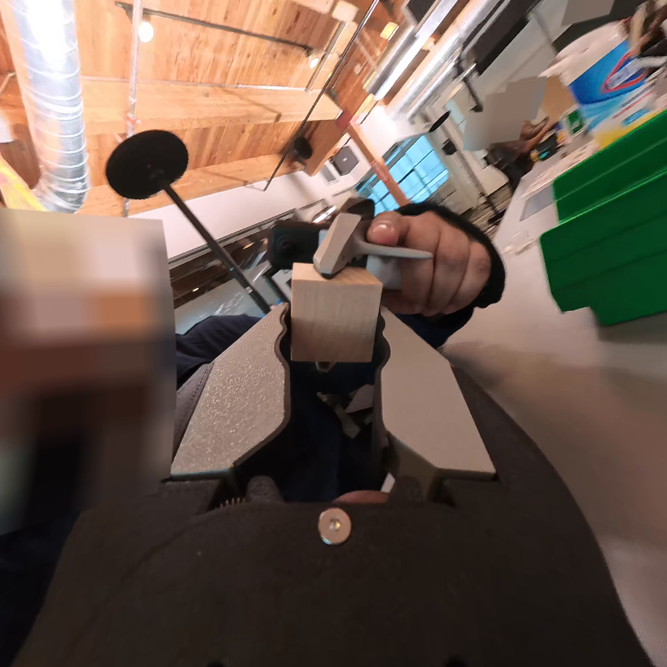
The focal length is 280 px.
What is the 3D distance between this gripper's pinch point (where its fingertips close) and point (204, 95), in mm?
4049

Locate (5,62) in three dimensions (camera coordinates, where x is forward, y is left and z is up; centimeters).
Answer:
(187.8, 220.0, 182.0)

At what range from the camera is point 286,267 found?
0.269 metres

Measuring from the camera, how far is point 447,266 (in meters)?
0.189

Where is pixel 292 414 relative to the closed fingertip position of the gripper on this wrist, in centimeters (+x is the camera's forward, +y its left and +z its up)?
(25.3, 5.9, -13.2)

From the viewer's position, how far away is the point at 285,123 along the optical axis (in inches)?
170.60

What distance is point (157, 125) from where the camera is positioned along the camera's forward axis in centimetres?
269.0

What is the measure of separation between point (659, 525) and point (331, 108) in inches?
220.25

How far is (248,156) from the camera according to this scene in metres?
4.575

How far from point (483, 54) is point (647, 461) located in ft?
5.530

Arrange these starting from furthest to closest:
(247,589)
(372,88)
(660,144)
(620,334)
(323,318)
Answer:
(372,88) > (660,144) > (620,334) > (323,318) > (247,589)

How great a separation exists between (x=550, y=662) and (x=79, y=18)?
3.407 metres

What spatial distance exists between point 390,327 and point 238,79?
4463 millimetres

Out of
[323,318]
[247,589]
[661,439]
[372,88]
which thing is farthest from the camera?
[372,88]

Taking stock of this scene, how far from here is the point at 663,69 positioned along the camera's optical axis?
1173mm

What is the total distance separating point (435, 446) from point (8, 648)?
1.189ft

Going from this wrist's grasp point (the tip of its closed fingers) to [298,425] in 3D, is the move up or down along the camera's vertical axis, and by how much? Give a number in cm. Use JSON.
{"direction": "down", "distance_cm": 14.6}

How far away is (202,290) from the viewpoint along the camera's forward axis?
159.13 inches

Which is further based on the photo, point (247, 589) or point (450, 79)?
point (450, 79)

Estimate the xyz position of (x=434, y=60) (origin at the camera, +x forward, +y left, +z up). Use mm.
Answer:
(4303, -1546, 4196)

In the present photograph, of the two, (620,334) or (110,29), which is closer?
(620,334)

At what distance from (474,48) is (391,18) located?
3.803m

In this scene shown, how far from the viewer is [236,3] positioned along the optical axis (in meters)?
2.541

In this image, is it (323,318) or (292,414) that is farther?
(292,414)

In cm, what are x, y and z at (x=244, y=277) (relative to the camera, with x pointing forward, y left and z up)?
(147.1, 47.0, 29.3)

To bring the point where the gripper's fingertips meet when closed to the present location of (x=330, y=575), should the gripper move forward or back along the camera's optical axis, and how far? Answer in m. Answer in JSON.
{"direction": "back", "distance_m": 0.109}

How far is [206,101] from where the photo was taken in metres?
2.993
